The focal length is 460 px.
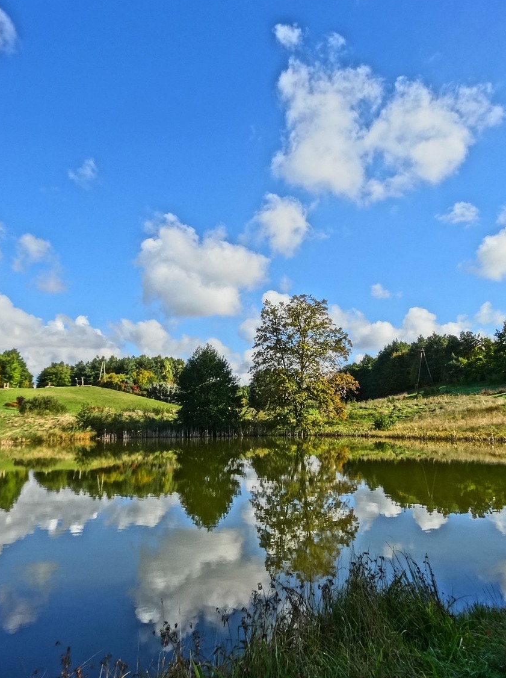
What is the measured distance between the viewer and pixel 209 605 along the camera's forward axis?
6384 millimetres

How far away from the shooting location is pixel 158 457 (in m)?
28.3

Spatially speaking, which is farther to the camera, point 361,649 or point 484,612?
point 484,612

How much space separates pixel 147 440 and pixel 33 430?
9.69 m

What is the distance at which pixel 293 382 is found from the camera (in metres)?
38.3

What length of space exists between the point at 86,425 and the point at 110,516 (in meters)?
32.6

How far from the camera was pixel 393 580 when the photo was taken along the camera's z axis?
5520 mm

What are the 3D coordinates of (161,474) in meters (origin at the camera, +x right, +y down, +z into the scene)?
(-4.15, 6.19, 20.95)

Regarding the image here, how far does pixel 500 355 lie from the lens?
55.2m

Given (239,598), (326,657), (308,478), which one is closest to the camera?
(326,657)

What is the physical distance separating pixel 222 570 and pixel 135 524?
435cm

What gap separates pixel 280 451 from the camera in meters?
30.0

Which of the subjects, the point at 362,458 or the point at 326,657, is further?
the point at 362,458

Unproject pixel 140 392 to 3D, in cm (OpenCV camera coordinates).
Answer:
(-1847, 889, 7578)

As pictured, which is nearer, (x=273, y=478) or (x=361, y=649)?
(x=361, y=649)

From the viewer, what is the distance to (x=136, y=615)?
244 inches

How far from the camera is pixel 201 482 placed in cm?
1803

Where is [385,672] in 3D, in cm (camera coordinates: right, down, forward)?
(94, 236, 321)

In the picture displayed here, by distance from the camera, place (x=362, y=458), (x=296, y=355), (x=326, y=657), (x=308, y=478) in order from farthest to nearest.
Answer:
1. (x=296, y=355)
2. (x=362, y=458)
3. (x=308, y=478)
4. (x=326, y=657)

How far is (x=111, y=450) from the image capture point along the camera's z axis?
33.8 metres

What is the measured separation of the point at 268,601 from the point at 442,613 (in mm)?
1894

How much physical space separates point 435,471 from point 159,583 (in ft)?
50.0

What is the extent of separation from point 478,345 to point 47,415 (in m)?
55.3
